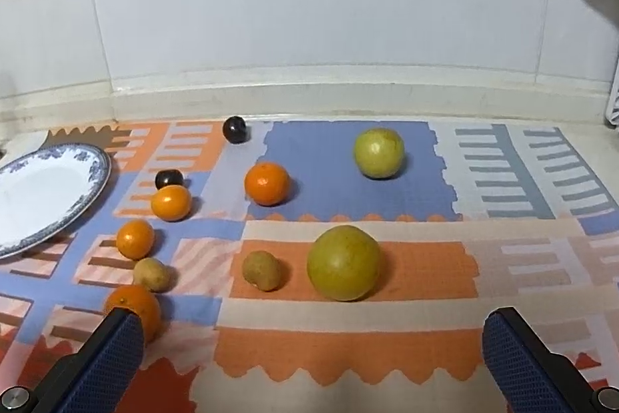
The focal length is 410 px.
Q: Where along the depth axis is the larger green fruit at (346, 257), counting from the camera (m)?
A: 0.255m.
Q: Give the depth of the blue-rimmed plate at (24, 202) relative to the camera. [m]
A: 0.384m.
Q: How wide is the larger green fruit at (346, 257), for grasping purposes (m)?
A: 0.047m.
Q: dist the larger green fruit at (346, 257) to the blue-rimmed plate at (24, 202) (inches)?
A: 14.7in.
